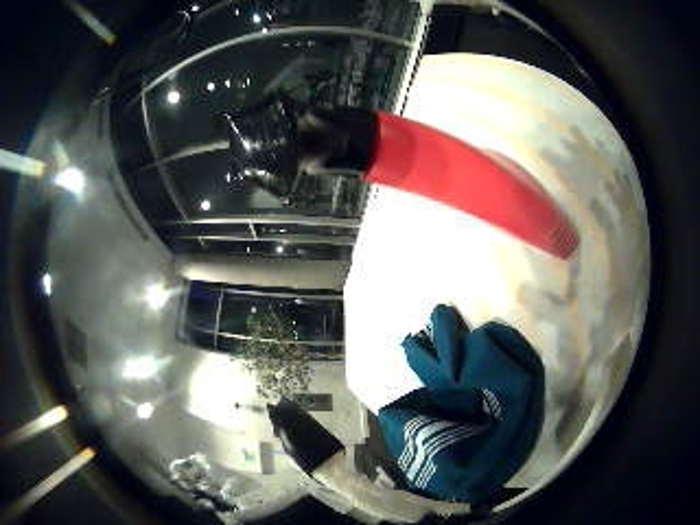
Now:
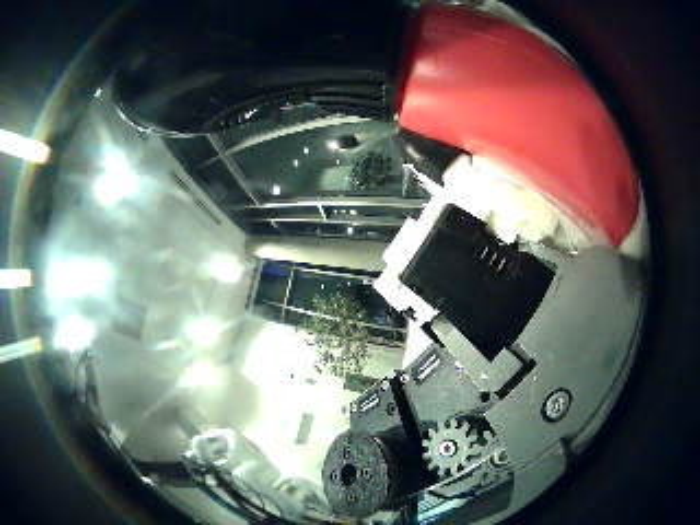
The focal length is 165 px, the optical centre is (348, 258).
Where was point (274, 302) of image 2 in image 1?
[204, 329]
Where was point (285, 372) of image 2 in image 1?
[229, 403]
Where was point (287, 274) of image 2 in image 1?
[217, 297]
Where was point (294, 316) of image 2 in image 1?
[226, 342]
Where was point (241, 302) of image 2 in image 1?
[171, 330]
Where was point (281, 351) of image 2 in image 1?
[220, 380]
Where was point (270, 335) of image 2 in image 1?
[205, 364]
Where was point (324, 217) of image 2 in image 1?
[255, 235]
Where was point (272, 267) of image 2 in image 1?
[200, 291]
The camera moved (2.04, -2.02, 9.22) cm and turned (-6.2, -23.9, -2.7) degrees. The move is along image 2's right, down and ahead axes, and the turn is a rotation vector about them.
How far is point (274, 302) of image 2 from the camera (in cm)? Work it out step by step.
Match in image 1: (204, 329)
Lens distortion: too large to triangulate
Depth by eye: about 406.0 cm
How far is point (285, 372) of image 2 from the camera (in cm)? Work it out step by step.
Match in image 1: (229, 403)
Lens distortion: too large to triangulate
Depth by eye: about 291.7 cm
